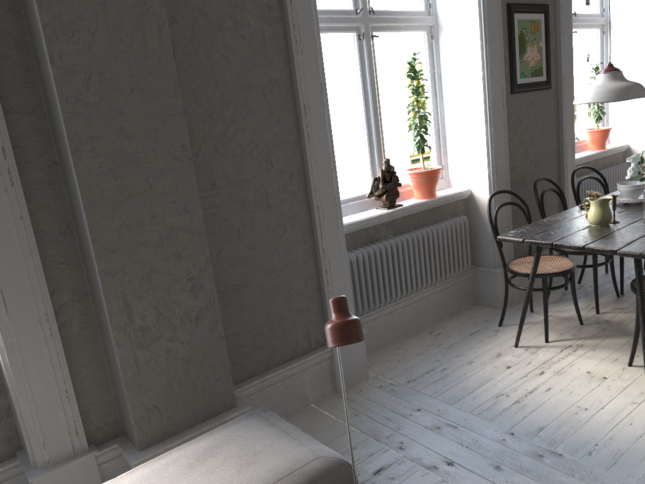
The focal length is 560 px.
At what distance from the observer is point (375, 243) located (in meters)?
3.59

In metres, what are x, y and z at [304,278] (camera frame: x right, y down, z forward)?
(-0.23, 0.20, 3.04)

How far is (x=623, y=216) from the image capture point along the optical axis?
348 centimetres

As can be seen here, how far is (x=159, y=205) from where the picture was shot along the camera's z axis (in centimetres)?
228

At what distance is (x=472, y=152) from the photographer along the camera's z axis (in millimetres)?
4017

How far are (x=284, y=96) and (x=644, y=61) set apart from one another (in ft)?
13.5

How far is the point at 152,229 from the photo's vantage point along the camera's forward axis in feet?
7.47

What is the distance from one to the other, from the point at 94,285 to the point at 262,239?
858 millimetres

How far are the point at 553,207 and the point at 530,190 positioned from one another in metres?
0.38

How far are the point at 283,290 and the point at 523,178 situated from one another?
2.24m

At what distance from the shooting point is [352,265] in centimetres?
343

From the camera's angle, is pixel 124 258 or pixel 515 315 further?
pixel 515 315

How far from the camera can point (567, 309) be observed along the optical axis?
13.2 ft

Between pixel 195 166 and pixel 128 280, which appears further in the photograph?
pixel 195 166

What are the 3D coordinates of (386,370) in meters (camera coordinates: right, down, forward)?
(0.24, 0.79, 3.42)

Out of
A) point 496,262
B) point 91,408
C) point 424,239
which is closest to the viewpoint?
point 91,408

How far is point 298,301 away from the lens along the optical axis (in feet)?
9.93

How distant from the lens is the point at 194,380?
247cm

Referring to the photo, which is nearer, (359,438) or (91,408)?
(91,408)

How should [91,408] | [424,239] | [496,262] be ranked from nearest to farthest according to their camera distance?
[91,408]
[424,239]
[496,262]

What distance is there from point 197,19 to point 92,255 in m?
1.15

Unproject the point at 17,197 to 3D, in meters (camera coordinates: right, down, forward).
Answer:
(-1.24, -0.17, 2.11)

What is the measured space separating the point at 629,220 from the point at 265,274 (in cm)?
221
